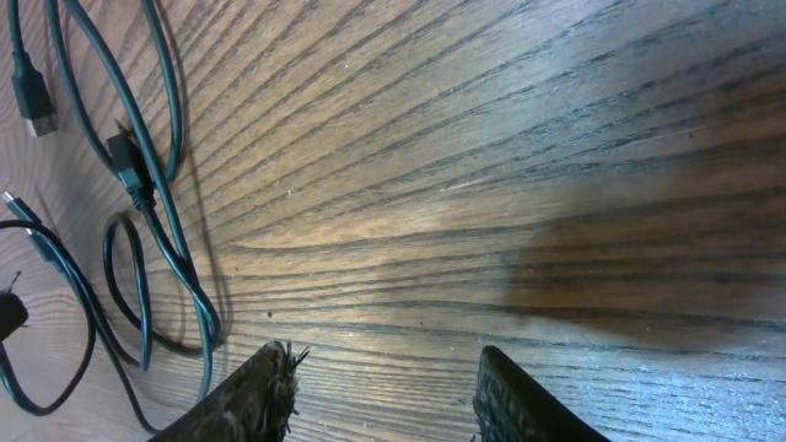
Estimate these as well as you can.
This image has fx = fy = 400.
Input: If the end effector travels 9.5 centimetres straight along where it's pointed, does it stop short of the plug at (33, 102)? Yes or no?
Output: Yes.
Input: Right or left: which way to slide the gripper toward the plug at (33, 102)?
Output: left
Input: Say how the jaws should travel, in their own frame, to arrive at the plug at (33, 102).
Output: 20.4 centimetres left / 3.8 centimetres up / 15.9 centimetres forward.
